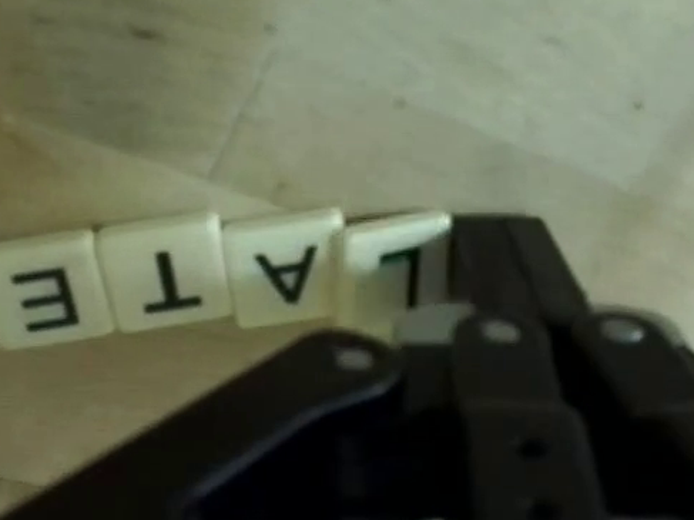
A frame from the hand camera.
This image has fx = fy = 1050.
Can you tell whether the tile at (281,251) is broader than 3 cm?
nope
Tell me how far into the scene the tile at (281,251) sits, measured from the camera.
The distance between the camera and the tile at (281,251) comes out to 16.4 cm.
